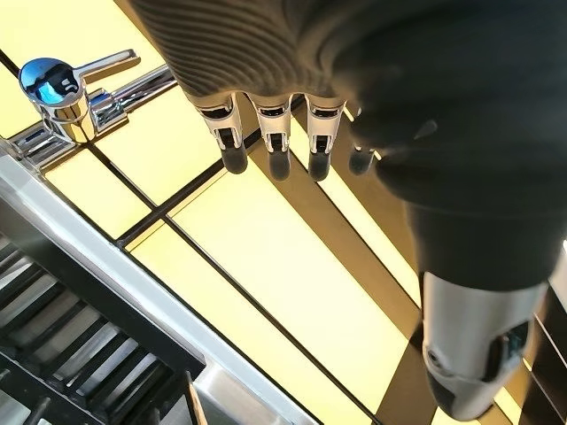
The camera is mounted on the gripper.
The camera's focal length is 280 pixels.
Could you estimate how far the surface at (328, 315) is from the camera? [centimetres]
I'd estimate 88.1 cm.
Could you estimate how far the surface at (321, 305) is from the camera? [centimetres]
I'd estimate 86.8 cm.
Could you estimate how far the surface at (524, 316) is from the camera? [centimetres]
I'd estimate 6.3 cm.
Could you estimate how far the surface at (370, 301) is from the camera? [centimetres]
I'd estimate 97.1 cm.
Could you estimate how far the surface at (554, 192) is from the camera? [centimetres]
I'd estimate 5.1 cm.
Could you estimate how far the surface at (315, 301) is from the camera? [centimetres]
I'd estimate 85.9 cm.
